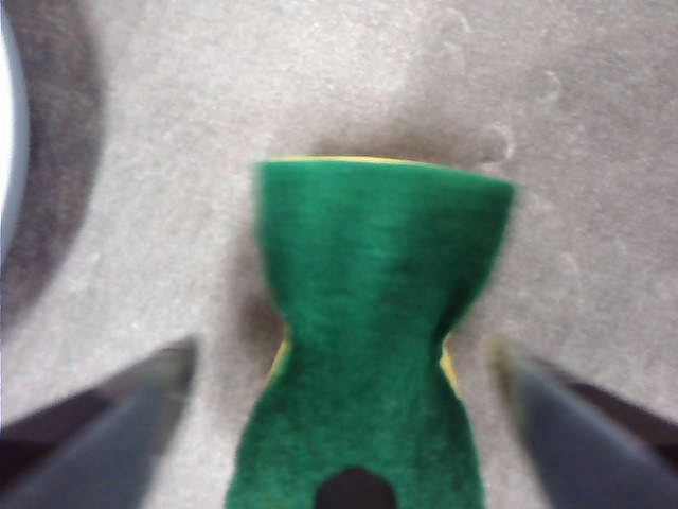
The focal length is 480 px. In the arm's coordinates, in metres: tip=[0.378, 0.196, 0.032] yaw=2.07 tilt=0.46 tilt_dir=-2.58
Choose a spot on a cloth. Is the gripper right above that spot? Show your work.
Cloth: at (376, 276)
Where the gripper would land: (346, 345)
Error right in the image: about 0.007 m
Error up in the image: about 0.019 m
Image right, in the arm's axes = (cos(yaw), sin(yaw)) = (cos(2.07), sin(2.07)) = (-0.479, 0.878)
Image up, in the arm's axes = (-sin(yaw), cos(yaw)) = (-0.878, -0.479)
Move = error right * image right + error up * image up = 0.007 * (-0.479, 0.878) + 0.019 * (-0.878, -0.479) = (-0.020, -0.003) m
Target = tip + move = (0.378, 0.196) + (-0.020, -0.003) = (0.358, 0.193) m
Distance to move = sqrt((-0.020)^2 + (-0.003)^2) = 0.02022 m
Lined up (within 0.02 m)? 0.02022 >= 0.02, so no
